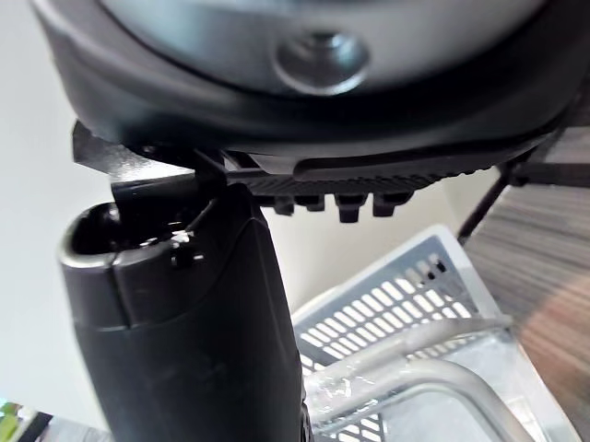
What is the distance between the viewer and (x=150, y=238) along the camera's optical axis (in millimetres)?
64

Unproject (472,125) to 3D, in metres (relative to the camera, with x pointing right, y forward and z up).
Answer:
(0.034, 0.056, 0.020)

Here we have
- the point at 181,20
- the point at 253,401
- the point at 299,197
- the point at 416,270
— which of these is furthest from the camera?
the point at 416,270

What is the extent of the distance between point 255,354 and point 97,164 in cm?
5.7

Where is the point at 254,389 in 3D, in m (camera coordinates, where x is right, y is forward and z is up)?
(-0.011, 0.067, -0.039)

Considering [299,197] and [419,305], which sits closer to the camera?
[299,197]

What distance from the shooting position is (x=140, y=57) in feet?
0.15

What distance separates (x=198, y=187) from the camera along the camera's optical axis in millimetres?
59

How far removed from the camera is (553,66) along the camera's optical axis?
1.93 inches

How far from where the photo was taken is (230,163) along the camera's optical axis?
69 mm

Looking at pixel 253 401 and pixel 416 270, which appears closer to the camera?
pixel 253 401

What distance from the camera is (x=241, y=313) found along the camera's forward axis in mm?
61

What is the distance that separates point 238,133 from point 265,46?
1.6 centimetres

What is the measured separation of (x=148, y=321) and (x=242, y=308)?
0.061 ft

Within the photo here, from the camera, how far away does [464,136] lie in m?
0.06

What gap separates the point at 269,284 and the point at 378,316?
0.34 meters

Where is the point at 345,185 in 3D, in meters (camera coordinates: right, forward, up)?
(0.014, 0.088, 0.013)

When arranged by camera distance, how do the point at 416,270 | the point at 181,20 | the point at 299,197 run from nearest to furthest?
the point at 181,20
the point at 299,197
the point at 416,270

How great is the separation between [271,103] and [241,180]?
0.111 ft

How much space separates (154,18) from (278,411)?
0.09 meters

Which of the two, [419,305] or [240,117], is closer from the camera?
[240,117]

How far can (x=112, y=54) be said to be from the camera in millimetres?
44

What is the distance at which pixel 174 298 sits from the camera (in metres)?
0.05
